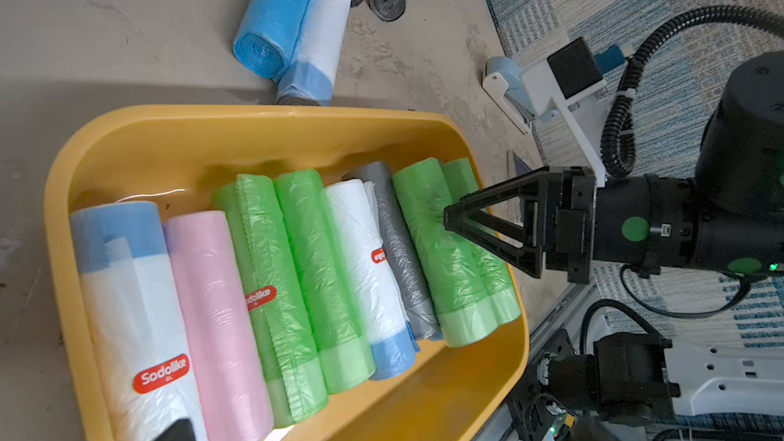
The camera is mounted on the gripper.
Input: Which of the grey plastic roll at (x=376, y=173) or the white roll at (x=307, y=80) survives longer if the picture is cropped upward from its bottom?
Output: the white roll
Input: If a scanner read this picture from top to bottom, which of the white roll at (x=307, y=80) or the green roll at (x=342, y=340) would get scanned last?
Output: the green roll
